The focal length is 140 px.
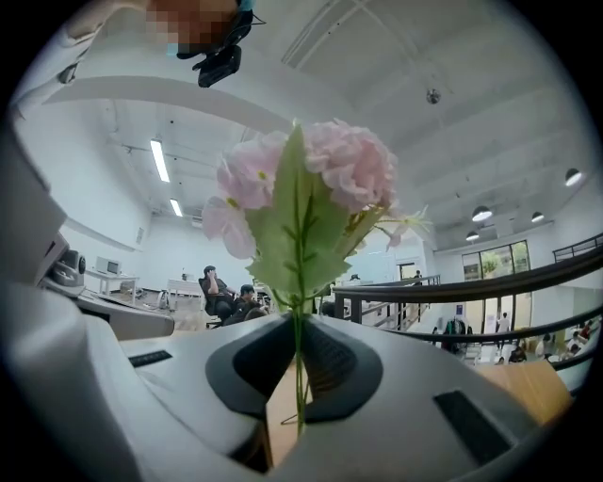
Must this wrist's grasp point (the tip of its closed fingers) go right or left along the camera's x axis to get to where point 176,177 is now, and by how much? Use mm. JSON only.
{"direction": "left", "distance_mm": 3217}

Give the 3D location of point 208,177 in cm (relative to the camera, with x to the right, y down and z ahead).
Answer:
(-231.0, -159.3, 303.9)

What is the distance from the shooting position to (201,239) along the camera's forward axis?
5078 mm

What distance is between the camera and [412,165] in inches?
102.66

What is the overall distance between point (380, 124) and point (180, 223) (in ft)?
22.782

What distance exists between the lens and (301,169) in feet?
0.274

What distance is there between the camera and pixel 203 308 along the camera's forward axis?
3.146 meters

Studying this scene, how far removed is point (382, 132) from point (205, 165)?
3691 millimetres

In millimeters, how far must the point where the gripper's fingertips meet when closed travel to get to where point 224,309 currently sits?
2433

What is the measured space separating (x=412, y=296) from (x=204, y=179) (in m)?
4.328

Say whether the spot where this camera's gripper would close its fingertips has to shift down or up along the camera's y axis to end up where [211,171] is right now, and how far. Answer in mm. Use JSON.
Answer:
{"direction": "up", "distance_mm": 1692}

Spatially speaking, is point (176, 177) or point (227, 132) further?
point (176, 177)

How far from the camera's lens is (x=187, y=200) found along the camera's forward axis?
156.12 inches

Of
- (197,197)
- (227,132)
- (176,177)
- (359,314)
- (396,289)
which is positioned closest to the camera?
(396,289)

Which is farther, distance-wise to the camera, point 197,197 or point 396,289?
point 197,197

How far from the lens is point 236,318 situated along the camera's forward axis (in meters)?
1.373

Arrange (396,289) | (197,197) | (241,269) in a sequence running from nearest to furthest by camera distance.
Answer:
1. (396,289)
2. (197,197)
3. (241,269)

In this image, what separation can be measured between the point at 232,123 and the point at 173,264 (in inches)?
205.26

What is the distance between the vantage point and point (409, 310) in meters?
2.050

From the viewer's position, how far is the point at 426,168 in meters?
2.597

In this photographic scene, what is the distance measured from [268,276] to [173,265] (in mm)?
6366

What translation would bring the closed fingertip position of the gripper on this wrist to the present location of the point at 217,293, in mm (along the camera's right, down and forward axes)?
(-1401, 835, 2014)

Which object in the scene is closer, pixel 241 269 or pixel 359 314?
pixel 359 314

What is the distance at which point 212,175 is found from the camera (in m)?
2.978

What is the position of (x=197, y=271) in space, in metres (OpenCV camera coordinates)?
(-4.000, 1.199, 4.745)

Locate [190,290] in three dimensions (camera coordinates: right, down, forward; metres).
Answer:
(-2.884, 1.308, 3.079)

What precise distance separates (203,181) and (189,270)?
11.517ft
